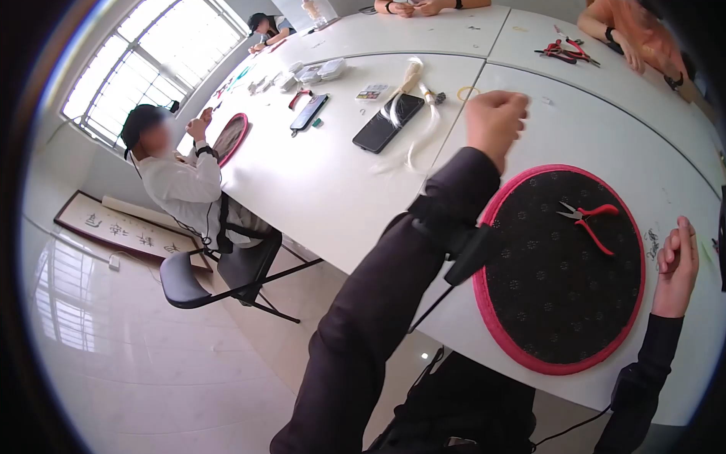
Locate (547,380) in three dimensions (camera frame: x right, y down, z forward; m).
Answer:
(0.227, 0.191, 0.175)

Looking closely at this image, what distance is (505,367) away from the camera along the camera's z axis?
0.700 feet

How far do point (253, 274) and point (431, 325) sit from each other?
3.091 ft

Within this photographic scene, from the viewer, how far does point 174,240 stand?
1.883 meters

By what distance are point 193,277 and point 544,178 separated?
123.9cm

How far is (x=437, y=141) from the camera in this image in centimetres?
38.3

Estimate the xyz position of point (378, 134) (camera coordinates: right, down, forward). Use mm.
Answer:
(29, -183, 441)

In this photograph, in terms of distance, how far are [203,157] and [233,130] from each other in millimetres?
286

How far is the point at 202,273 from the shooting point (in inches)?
69.28

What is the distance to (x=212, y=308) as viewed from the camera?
1401 millimetres

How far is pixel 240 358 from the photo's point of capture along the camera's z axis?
113.8 cm

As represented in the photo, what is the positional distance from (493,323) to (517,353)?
5.4 centimetres

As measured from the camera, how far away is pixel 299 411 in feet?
0.506

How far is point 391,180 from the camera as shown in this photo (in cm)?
39.6

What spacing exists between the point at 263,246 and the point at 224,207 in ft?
0.832

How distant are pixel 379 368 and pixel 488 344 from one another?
14.5 cm

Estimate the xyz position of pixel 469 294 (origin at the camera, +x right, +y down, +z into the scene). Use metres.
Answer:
(0.138, 0.087, 0.274)

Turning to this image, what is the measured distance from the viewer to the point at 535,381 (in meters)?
0.185
